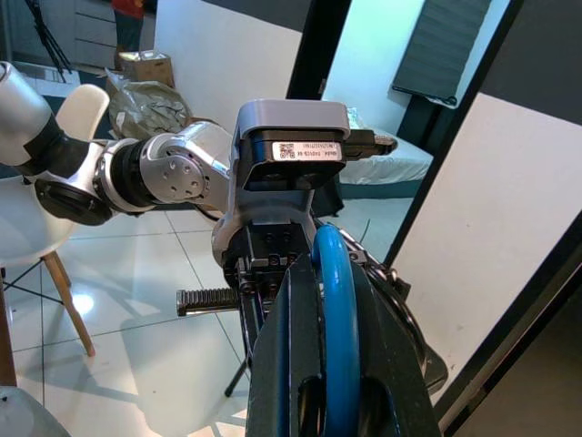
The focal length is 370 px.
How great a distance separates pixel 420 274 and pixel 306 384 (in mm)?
1031

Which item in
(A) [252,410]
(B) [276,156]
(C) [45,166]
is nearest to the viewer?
(A) [252,410]

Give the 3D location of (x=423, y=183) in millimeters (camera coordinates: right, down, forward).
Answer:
(364, -94, 1005)

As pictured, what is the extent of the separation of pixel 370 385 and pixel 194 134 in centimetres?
26.8

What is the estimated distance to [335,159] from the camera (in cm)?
16.3

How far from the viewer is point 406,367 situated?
0.235 feet

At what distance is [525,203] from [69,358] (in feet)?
4.253

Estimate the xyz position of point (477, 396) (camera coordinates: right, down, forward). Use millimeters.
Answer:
(507, 489, 986)

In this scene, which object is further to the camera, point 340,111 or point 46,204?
point 46,204

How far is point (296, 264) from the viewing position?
0.095 meters

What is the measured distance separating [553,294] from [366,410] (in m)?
0.960

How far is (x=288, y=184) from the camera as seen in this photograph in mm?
193

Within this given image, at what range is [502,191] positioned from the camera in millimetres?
866

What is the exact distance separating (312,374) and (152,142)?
29.1 centimetres

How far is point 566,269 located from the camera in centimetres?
78.8

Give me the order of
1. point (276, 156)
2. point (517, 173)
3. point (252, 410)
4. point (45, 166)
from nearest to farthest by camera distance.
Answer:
1. point (252, 410)
2. point (276, 156)
3. point (45, 166)
4. point (517, 173)

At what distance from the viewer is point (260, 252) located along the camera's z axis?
19.7 centimetres

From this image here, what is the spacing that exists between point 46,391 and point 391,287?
96.4 centimetres

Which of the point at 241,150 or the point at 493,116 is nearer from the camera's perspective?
the point at 241,150

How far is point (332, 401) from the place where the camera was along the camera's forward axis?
6.3 centimetres

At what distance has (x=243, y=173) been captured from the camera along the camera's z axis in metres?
0.176

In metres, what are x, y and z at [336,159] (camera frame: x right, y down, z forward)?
(0.020, -0.026, 0.164)

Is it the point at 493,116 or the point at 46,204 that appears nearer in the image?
the point at 46,204
